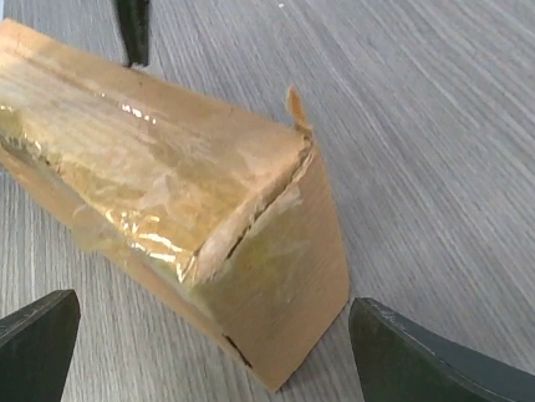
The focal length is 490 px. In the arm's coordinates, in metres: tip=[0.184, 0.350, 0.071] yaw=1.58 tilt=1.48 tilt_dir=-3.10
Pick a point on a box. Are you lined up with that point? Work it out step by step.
Box: at (202, 194)
Where the gripper would land if it went straight down: (210, 309)
Offset right in the image ≈ 0.011 m
Offset up in the image ≈ 0.011 m
Image right, in the arm's axes = (cos(yaw), sin(yaw)) = (cos(1.58), sin(1.58)) = (-0.009, 1.000)
Image up, in the arm's axes = (-sin(yaw), cos(yaw)) = (-1.000, -0.009)
Move = offset right × image right + offset up × image up = 0.011 × (-0.009, 1.000) + 0.011 × (-1.000, -0.009) = (-0.011, 0.011) m
New position = tip + move = (0.184, 0.350) + (-0.011, 0.011) = (0.173, 0.361) m
Distance to move = √((-0.011)² + 0.011²) = 0.016 m
Lined up (within 0.02 m)? 0.016 < 0.02, so yes
